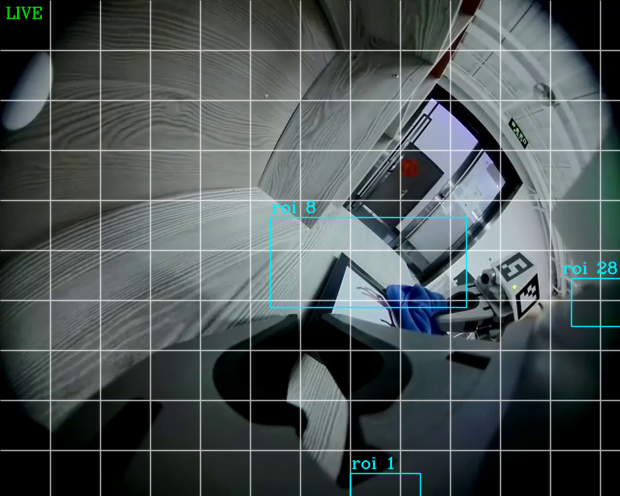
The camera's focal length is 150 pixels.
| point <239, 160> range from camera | 18.2 centimeters |
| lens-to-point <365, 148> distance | 17.0 centimeters |
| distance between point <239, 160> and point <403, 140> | 270.2 centimeters |
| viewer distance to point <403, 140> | 175.0 centimeters |
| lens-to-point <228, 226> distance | 15.1 centimeters |
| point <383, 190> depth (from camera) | 233.0 centimeters |
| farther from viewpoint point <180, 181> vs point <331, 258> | point <331, 258> |
